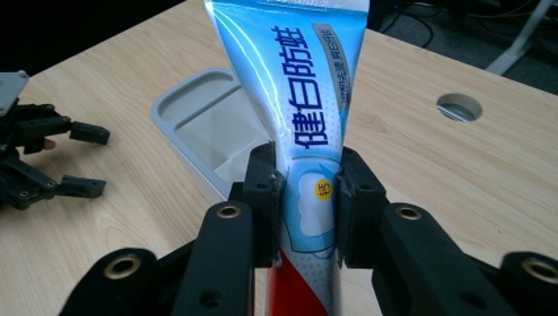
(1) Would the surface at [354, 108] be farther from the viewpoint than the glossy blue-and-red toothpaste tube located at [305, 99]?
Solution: Yes.
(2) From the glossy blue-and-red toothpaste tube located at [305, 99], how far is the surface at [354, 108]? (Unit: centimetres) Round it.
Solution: 28
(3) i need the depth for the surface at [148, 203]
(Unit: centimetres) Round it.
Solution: 30
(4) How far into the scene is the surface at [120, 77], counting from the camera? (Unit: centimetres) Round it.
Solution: 44
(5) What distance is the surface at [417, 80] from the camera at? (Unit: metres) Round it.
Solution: 0.38
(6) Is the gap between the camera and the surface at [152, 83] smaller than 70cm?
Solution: Yes.
